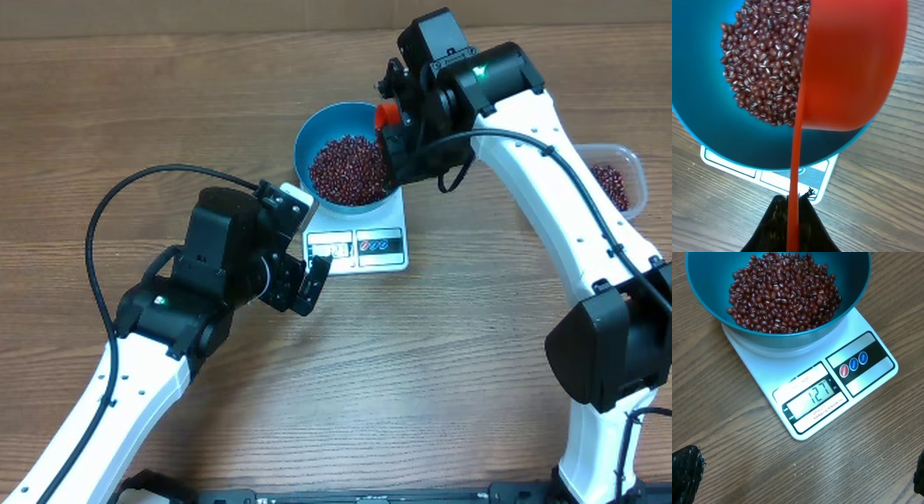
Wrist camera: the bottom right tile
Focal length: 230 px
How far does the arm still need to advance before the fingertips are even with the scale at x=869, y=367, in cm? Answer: 17.7 centimeters
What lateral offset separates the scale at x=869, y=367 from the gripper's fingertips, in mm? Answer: right 66 millimeters
